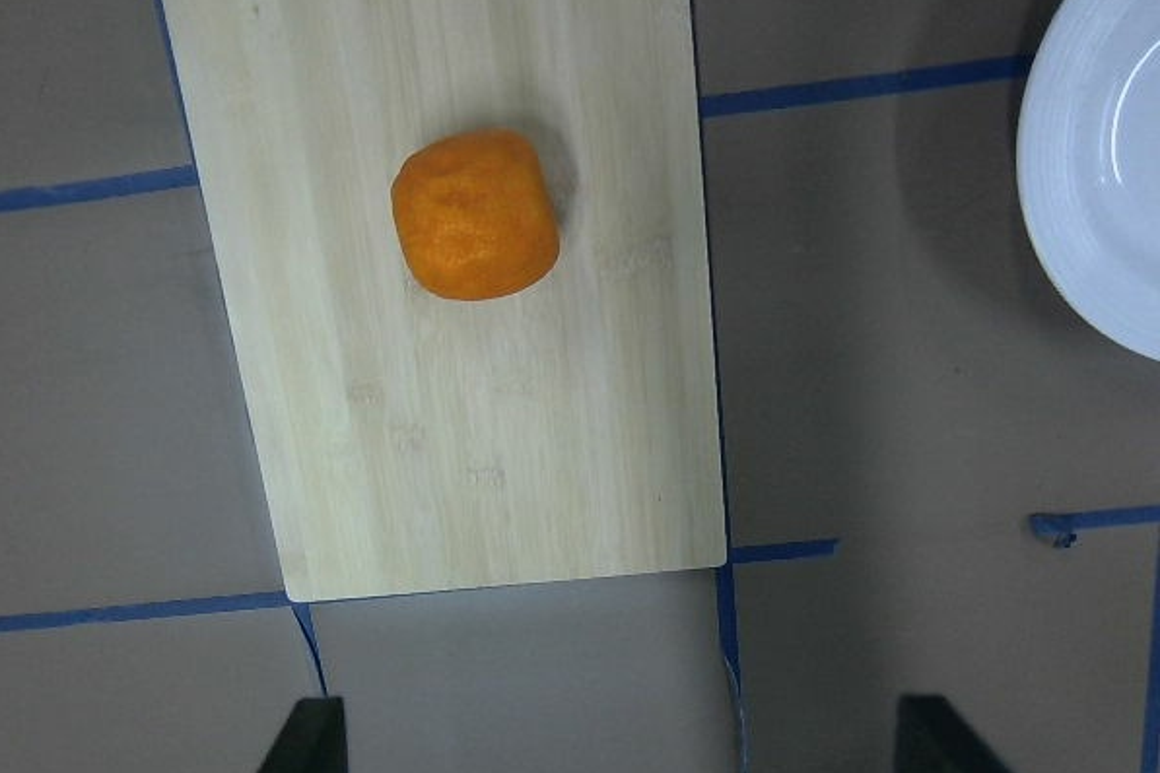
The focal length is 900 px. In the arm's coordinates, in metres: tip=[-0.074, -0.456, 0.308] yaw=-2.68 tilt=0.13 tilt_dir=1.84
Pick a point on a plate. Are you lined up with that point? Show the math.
Plate: pixel (1089, 131)
Where the gripper would land: (585, 365)
Error right in the picture ≈ 0.230 m
Error up in the picture ≈ 0.108 m
Picture right, in the arm's axes = (cos(yaw), sin(yaw)) = (cos(-2.68), sin(-2.68)) = (-0.895, -0.445)
Picture up, in the arm's axes = (-sin(yaw), cos(yaw)) = (0.445, -0.895)
Move = error right × picture right + error up × picture up = 0.230 × (-0.895, -0.445) + 0.108 × (0.445, -0.895) = (-0.158, -0.199) m
New position = tip + move = (-0.074, -0.456) + (-0.158, -0.199) = (-0.232, -0.655) m
Distance to move = √((-0.158)² + (-0.199)²) = 0.254 m
Lined up (within 0.02 m)? 0.254 ≥ 0.02, so no
